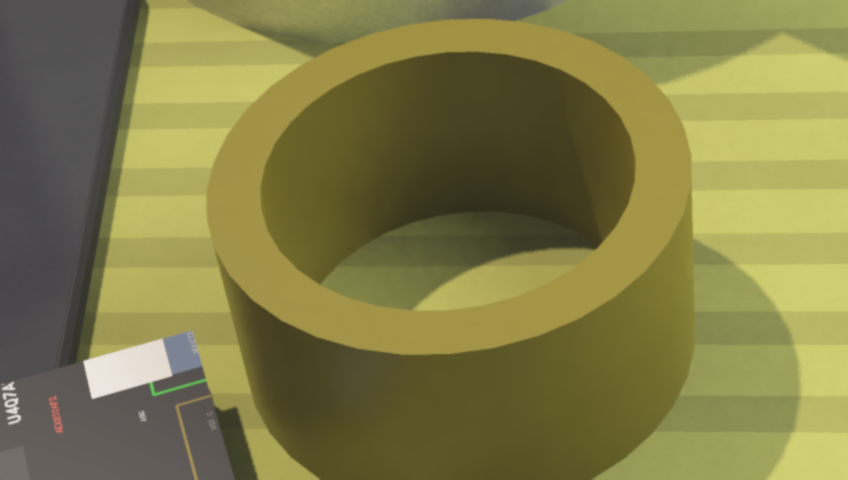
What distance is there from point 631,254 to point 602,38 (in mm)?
133

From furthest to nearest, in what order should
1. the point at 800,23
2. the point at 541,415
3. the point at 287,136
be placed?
the point at 800,23 > the point at 287,136 > the point at 541,415

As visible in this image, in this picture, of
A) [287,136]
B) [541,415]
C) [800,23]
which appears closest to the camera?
[541,415]

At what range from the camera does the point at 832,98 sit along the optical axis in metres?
0.484

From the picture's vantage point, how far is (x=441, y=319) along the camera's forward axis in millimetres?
381

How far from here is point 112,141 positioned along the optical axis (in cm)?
49.5

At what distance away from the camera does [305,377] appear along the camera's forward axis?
1.293 ft

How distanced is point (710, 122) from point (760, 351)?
0.074 metres

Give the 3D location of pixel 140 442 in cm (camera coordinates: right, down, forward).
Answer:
(-5.7, 4.1, 40.6)

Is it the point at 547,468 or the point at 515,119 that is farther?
the point at 515,119

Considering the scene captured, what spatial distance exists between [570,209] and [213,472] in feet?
0.355

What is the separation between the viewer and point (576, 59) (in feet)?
1.410

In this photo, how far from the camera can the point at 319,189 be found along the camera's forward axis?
1.457 feet

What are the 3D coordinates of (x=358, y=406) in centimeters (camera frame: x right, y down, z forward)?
(-1.3, 3.2, 39.1)

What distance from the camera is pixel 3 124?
0.498m

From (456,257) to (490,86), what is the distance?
0.042m

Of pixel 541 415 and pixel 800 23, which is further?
pixel 800 23

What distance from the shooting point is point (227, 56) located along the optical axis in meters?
0.520

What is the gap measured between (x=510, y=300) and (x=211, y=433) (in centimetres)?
6.9

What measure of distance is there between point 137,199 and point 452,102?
87 millimetres

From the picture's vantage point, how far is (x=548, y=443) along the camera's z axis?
397 millimetres

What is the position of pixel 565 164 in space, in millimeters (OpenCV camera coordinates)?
(31, -17, 448)
